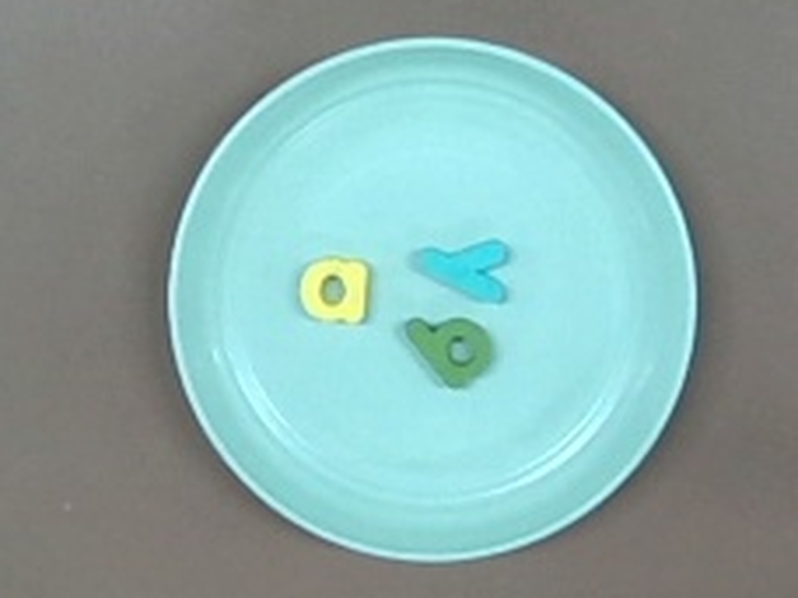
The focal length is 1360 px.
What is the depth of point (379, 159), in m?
0.514
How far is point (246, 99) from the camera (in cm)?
51.5
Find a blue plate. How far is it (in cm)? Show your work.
Position in the image: (428, 264)
Opposite edges: (169, 299), (694, 299)
Size in pixels = 694 - 169 = 525 px
Real size ≈ 19.8 cm
Depth = focal length · real size / size in pixels = 1360 · 19.8 / 525 = 51.3 cm
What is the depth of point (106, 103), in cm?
51.6
